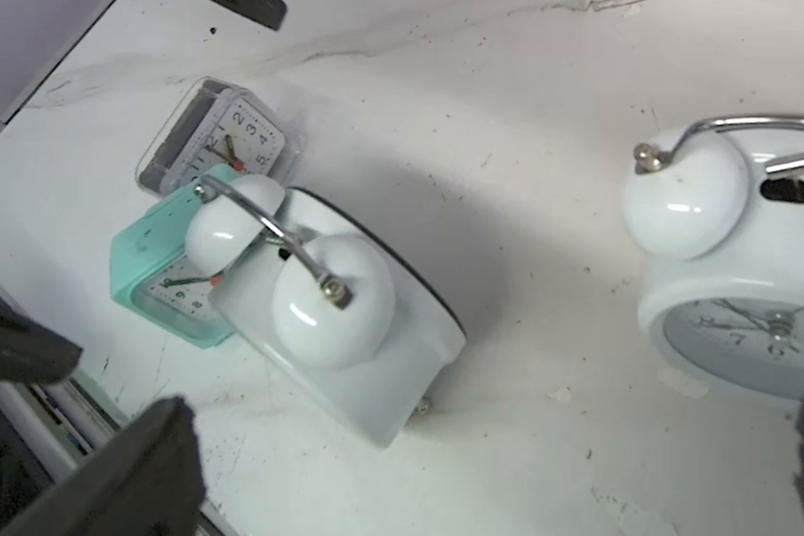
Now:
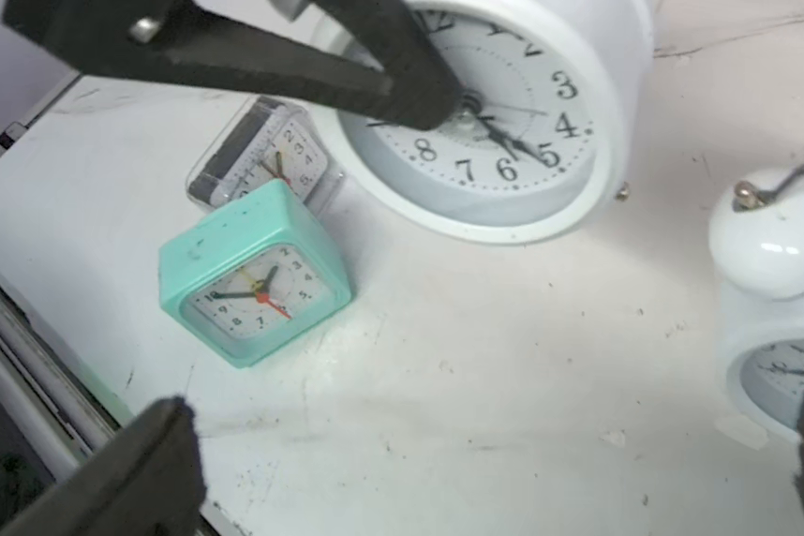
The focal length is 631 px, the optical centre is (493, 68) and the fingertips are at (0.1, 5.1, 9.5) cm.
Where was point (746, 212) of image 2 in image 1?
[647, 174]
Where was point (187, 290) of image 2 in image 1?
[137, 280]
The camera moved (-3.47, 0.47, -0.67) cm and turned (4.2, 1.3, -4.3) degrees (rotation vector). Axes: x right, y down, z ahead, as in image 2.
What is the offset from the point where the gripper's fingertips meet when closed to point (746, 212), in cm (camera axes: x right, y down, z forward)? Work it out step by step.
In image 1: (647, 174)
Lens distortion: small
Corrected for the turn = (647, 174) rotated by (-4.2, -1.3, 4.3) degrees = (624, 232)
Parallax in x = 624 - 746 = -122 px
Pixels from centre = 624 - 493 = 131 px
Depth = (focal length × move right - pixels from centre × move ahead) / parallax = (631 × (-3.47) - 131 × (-0.67)) / (-122) = (-2189.57 - (-87.77)) / (-122) = -2101.8 / (-122) = 17.2 cm
Right of the camera ≈ 6.9 cm
Down from the camera ≈ 3.7 cm
From the fingertips = (right, down, depth) - fingertips = (6.9, 3.7, 17.2) - (0.1, 5.1, 9.5) = (6.8, -1.4, 7.7) cm
Between the fingers? no
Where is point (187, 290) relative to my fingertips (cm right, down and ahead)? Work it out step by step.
In image 1: (137, 280)
Lens distortion: small
Corrected for the turn = (137, 280) rotated by (-4.2, -1.3, 4.3) degrees = (91, 307)
Parallax in x = 91 - 187 = -96 px
Pixels from centre = 91 - 493 = -402 px
Depth = (focal length × move right - pixels from centre × move ahead) / parallax = (631 × (-3.47) - (-402) × (-0.67)) / (-96) = (-2189.57 - 269.34) / (-96) = -2458.91 / (-96) = 25.6 cm
Right of the camera ≈ -12.4 cm
Down from the camera ≈ 8.4 cm
From the fingertips = (right, down, depth) - fingertips = (-12.4, 8.4, 25.6) - (0.1, 5.1, 9.5) = (-12.5, 3.3, 16.1) cm
Between the fingers? no
